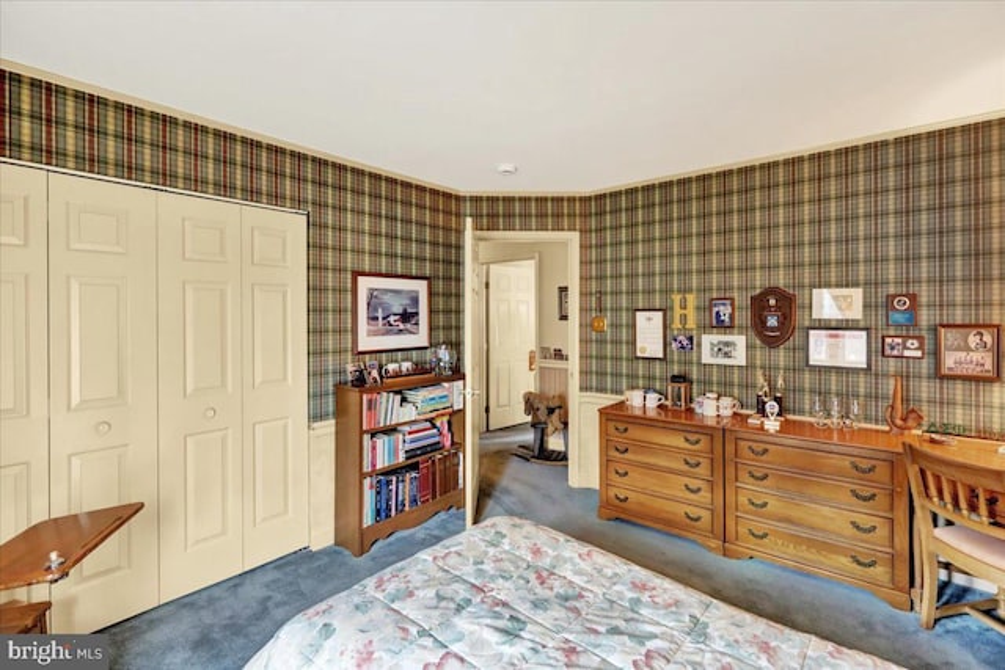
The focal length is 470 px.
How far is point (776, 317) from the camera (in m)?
3.086
